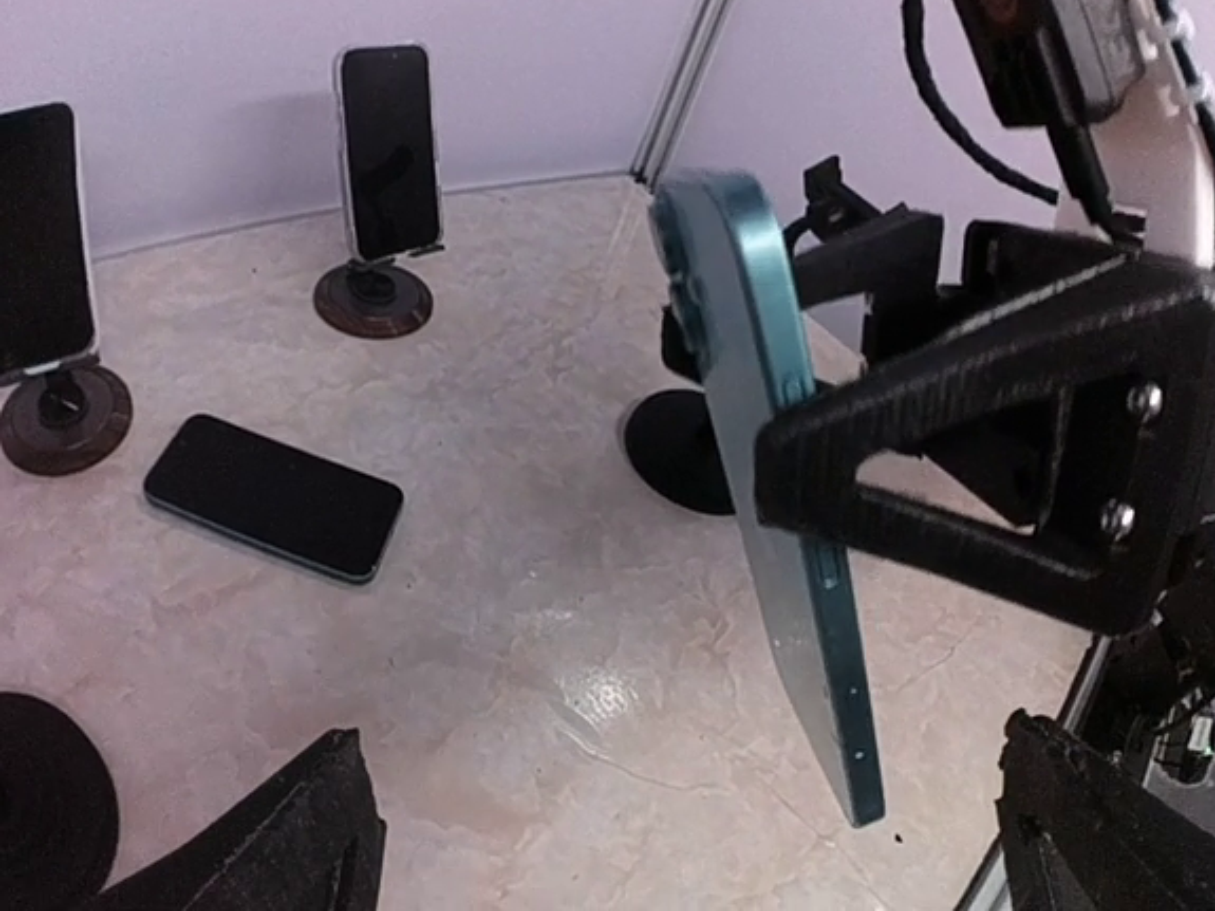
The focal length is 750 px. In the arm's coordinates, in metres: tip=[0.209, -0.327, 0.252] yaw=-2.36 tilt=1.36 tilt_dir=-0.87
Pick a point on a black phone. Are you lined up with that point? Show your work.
Black phone: at (275, 497)
Going straight down, the gripper lands: below the picture
Gap right in the picture ≈ -0.149 m
Gap up in the picture ≈ 0.218 m
Picture right, in the arm's axes = (cos(yaw), sin(yaw)) = (cos(-2.36), sin(-2.36)) = (-0.710, -0.704)
Picture up, in the arm's axes = (-sin(yaw), cos(yaw)) = (0.704, -0.710)
Move = gap right · picture right + gap up · picture up = -0.149 · (-0.710, -0.704) + 0.218 · (0.704, -0.710) = (0.259, -0.050) m
Goal = tip + move = (0.209, -0.327) + (0.259, -0.050) = (0.468, -0.377) m
Length of the move = √(0.259² + (-0.050)²) = 0.264 m
Lined up (within 0.02 m)? 0.264 ≥ 0.02, so no
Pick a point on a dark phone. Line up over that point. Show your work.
Dark phone: at (45, 267)
Going straight down, the gripper lands: below the picture
Gap right in the picture ≈ -0.305 m
Gap up in the picture ≈ 0.234 m
Picture right, in the arm's axes = (cos(yaw), sin(yaw)) = (cos(-2.36), sin(-2.36)) = (-0.710, -0.704)
Picture up, in the arm's axes = (-sin(yaw), cos(yaw)) = (0.704, -0.710)
Move = gap right · picture right + gap up · picture up = -0.305 · (-0.710, -0.704) + 0.234 · (0.704, -0.710) = (0.381, 0.049) m
Goal = tip + move = (0.209, -0.327) + (0.381, 0.049) = (0.590, -0.278) m
Length of the move = √(0.381² + 0.049²) = 0.384 m
Lined up already (within 0.02 m)? 0.384 ≥ 0.02, so no
